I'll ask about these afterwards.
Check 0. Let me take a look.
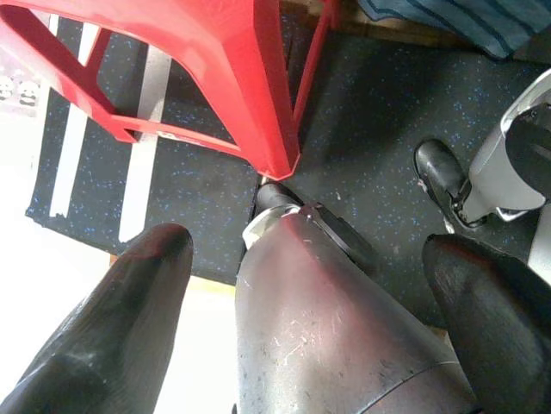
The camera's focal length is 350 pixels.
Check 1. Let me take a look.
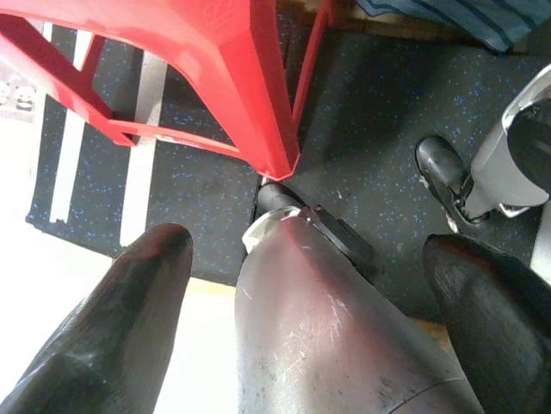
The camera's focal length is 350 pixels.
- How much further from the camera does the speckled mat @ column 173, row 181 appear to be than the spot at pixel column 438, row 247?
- It's 22.1 inches farther away.
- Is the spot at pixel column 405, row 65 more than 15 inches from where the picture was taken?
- yes
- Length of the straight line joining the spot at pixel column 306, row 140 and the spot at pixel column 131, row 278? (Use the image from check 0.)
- About 23.7 inches, straight-line.
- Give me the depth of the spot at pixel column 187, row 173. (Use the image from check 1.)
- Roughly 25.5 inches from the viewpoint.
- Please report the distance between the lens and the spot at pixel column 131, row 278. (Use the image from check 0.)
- 2.6 inches from the camera.
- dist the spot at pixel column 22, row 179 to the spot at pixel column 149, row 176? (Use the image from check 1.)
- ~8.2 inches
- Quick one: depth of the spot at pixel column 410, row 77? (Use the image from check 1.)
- 24.6 inches, roughly.
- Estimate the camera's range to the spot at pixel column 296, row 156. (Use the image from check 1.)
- Its depth is about 23.8 inches.
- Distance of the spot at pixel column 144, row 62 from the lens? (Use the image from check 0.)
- Somewhere near 25.3 inches.
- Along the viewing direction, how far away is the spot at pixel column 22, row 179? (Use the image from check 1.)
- The camera is 23.6 inches from the spot at pixel column 22, row 179.
